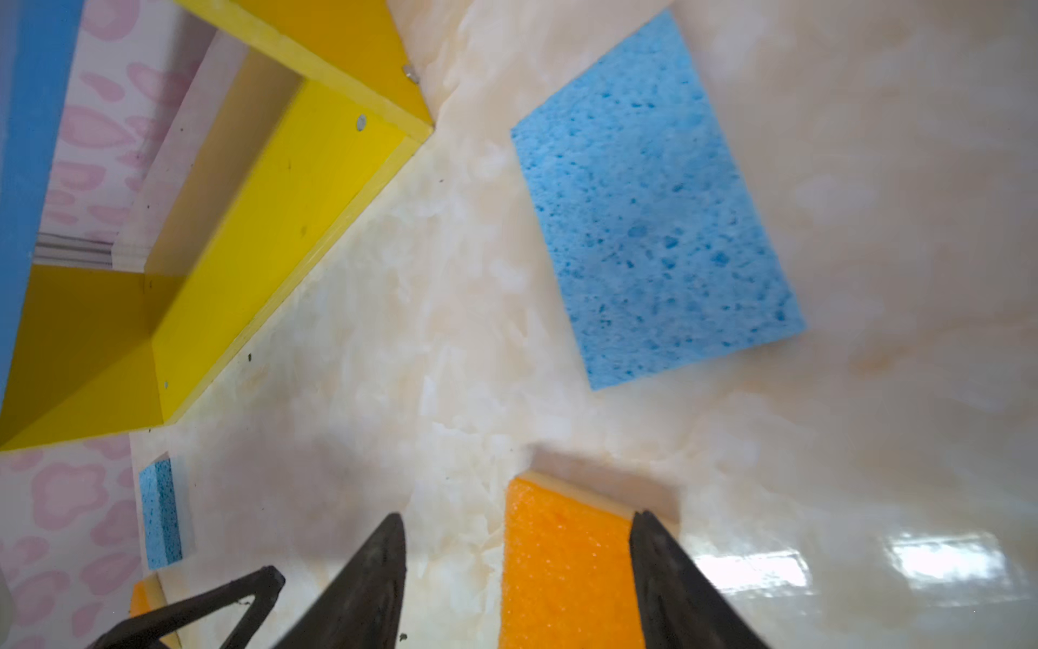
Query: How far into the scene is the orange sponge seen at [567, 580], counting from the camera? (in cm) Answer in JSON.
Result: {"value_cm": 14.9}
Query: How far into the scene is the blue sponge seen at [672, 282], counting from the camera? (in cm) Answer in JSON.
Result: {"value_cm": 13.3}
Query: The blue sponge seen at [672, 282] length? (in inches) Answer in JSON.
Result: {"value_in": 4.6}
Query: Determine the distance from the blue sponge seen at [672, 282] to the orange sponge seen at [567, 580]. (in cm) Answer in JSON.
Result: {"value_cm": 11.9}
